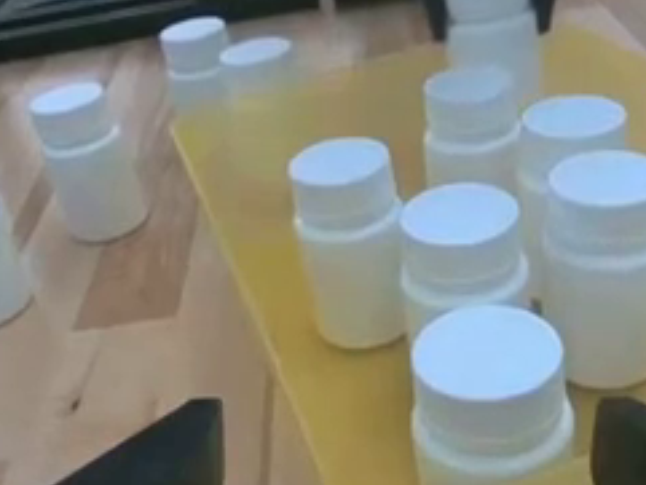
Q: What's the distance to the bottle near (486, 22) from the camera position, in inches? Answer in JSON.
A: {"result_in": 14.1}
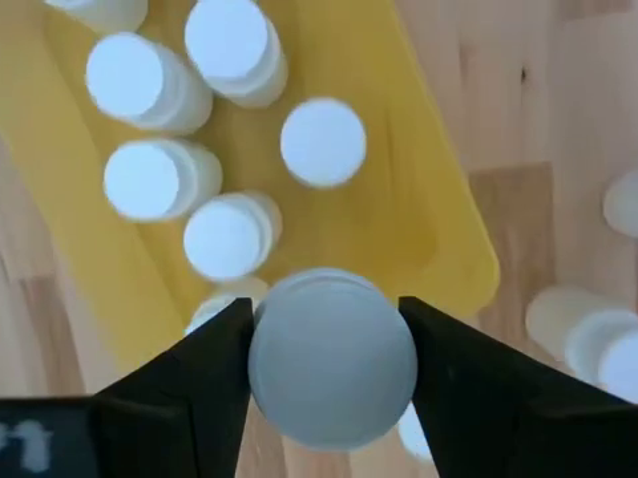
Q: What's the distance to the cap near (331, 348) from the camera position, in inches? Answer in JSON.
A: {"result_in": 3.5}
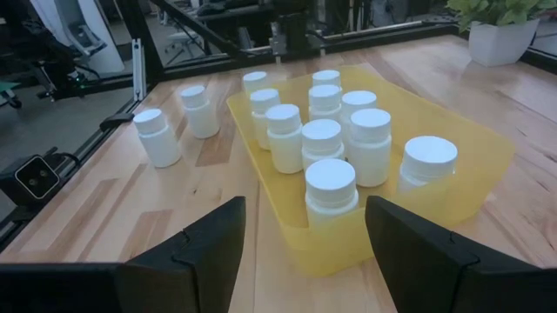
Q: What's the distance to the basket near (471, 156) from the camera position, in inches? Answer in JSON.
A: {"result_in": 9.4}
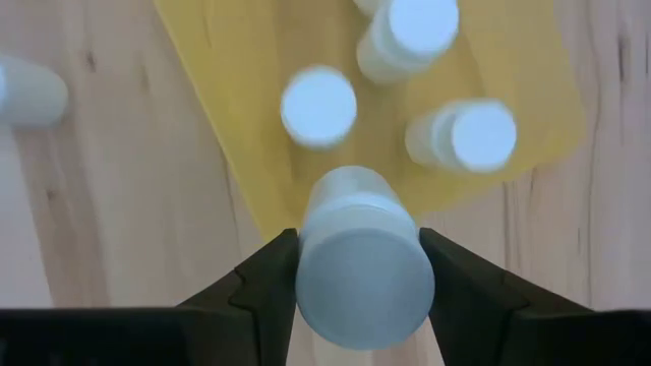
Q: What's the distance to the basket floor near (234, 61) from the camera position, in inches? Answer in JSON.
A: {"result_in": 8.7}
